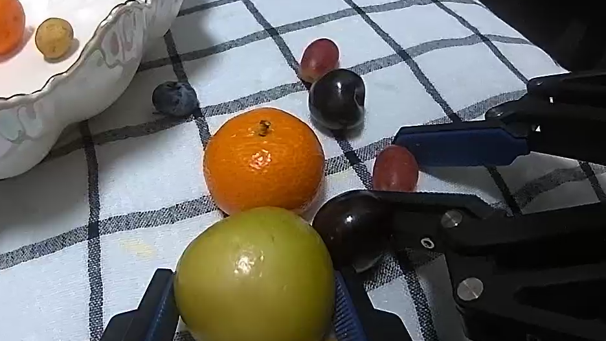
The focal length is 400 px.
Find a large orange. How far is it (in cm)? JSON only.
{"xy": [264, 159], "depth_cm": 13.5}
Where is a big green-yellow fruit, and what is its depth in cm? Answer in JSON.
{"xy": [253, 284], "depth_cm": 9.7}
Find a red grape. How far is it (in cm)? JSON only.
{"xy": [393, 167], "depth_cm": 15.1}
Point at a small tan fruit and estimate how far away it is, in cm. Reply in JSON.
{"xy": [56, 33], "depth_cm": 21.0}
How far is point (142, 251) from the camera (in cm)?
15.1
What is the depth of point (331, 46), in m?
0.199
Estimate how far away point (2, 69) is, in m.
0.226
